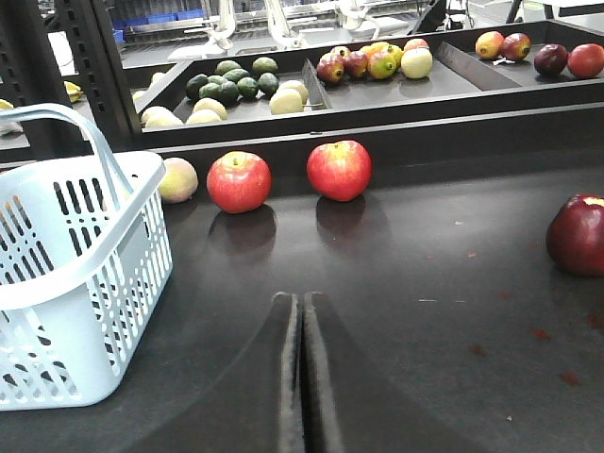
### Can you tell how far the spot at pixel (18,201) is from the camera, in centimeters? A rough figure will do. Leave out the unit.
56

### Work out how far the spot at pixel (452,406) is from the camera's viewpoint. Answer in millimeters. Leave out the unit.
385

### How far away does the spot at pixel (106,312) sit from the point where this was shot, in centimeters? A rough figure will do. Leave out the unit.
41

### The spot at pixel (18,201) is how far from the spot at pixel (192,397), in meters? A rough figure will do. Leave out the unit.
0.33

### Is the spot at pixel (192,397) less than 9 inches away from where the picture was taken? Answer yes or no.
No

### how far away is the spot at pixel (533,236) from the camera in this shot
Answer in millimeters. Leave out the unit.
585

